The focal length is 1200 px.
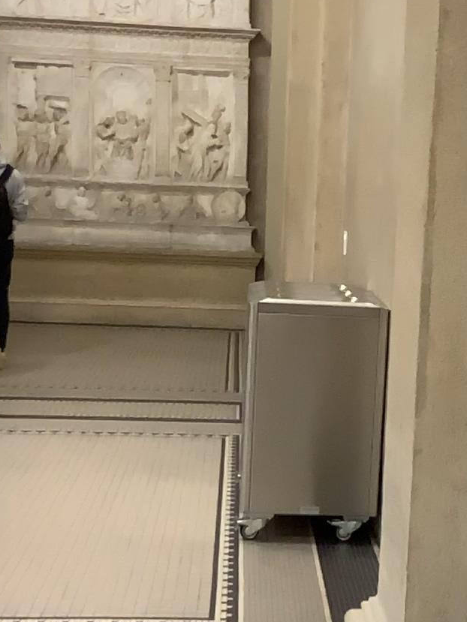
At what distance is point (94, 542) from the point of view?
476 centimetres

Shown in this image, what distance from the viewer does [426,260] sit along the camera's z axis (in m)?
2.97

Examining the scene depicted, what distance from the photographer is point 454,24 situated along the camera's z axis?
9.41 ft

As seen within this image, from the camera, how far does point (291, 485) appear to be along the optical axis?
16.2 ft

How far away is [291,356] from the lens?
4874mm
